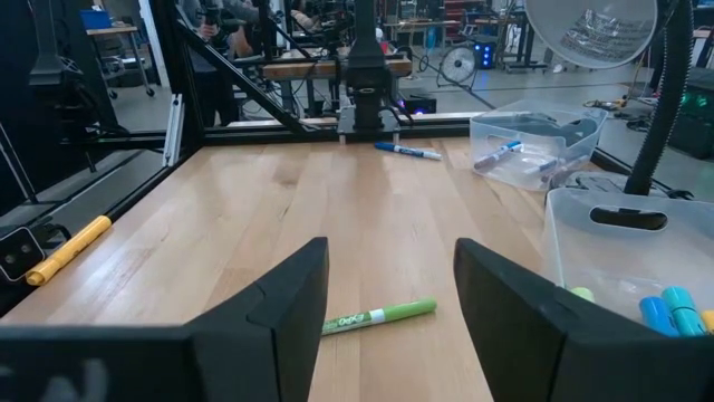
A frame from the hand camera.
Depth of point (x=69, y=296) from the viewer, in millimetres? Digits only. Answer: 358
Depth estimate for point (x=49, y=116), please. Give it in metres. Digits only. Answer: 0.84
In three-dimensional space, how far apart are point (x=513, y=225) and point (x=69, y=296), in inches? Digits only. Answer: 19
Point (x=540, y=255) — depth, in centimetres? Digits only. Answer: 38
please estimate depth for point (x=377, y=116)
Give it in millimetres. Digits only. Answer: 743
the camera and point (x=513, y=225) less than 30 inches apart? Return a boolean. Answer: true
